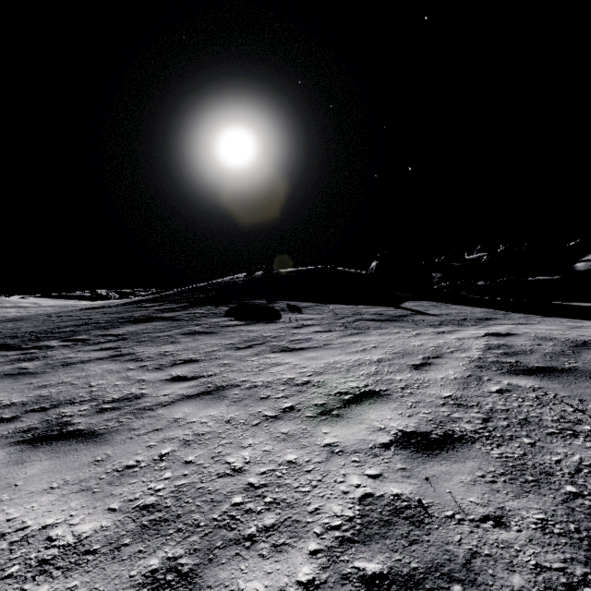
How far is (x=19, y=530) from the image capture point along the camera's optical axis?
6.42 ft

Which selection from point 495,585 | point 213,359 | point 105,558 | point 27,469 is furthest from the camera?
point 213,359

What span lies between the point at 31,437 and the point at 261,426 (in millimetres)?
2813

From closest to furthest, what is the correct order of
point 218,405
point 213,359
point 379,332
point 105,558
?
point 105,558 → point 218,405 → point 213,359 → point 379,332

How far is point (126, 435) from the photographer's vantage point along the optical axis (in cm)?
321

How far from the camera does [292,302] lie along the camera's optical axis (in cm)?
1416

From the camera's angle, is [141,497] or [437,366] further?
[437,366]

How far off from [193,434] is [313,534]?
1794 millimetres

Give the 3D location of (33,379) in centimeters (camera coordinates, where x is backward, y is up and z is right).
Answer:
(-568, -162, -503)

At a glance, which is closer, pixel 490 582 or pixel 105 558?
pixel 490 582

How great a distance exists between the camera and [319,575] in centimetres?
142

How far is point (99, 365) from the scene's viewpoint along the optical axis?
21.0 feet

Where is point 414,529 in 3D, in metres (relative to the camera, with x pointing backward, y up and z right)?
(-1.63, -1.29, 0.66)

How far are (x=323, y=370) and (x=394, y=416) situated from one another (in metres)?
1.82

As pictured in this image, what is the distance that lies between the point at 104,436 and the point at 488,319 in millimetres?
10104

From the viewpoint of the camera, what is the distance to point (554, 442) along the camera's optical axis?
2.29 meters

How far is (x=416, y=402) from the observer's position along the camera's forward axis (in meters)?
3.11

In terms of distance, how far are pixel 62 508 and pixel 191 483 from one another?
2.99 feet

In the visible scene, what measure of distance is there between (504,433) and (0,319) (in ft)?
72.4

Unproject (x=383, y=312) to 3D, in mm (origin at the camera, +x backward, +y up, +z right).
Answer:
(-10852, -627, 3239)

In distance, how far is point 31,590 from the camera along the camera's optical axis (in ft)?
4.98

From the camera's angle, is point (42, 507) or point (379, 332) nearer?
point (42, 507)

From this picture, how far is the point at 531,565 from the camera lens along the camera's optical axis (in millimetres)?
1407
